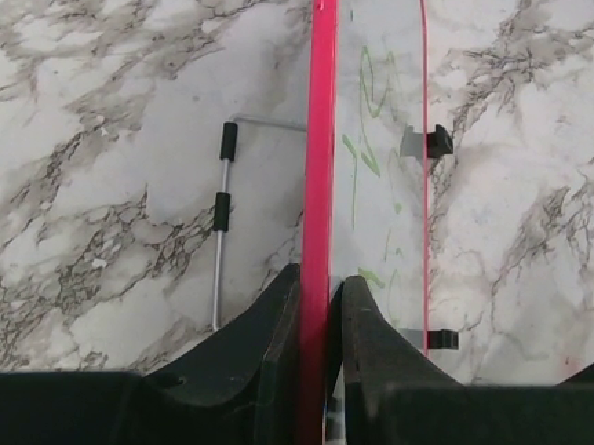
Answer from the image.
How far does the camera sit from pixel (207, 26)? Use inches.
16 inches

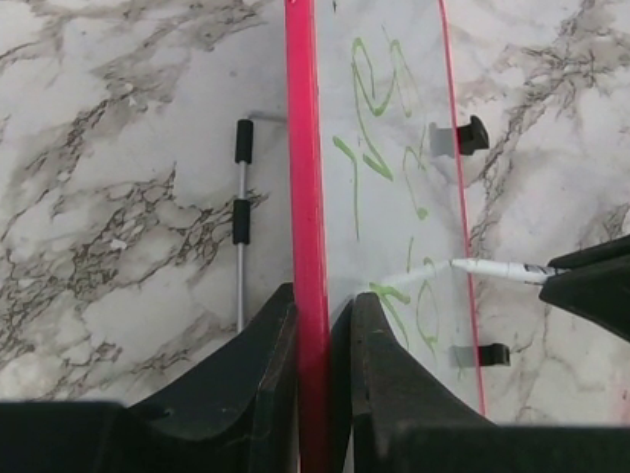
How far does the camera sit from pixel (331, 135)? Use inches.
6 inches

